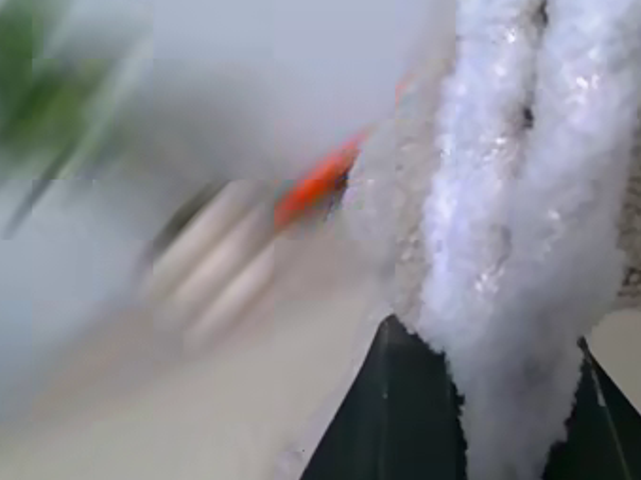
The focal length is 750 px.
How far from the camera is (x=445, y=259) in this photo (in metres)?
0.068

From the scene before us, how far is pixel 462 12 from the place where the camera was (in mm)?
70

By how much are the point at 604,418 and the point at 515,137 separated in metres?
0.026

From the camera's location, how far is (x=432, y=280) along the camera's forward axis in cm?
6.9

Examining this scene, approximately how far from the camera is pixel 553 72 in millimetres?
63

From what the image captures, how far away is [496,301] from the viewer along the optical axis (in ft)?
0.208

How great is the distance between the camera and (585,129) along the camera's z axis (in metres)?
0.060

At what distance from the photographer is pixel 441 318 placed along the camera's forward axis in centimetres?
6.8

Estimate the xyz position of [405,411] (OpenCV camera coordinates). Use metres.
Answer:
(0.007, 0.014, 0.062)

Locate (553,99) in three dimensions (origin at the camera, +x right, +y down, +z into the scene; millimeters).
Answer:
(20, -12, 62)

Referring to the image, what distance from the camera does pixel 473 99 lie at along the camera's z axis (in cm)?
6.7

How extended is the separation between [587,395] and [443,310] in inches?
0.59

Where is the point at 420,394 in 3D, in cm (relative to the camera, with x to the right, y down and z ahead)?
(0.9, 1.3, 6.4)

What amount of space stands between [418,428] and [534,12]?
3.8cm

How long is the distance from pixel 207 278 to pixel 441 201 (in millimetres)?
510

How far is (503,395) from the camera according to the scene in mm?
62

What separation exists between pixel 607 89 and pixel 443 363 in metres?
0.027
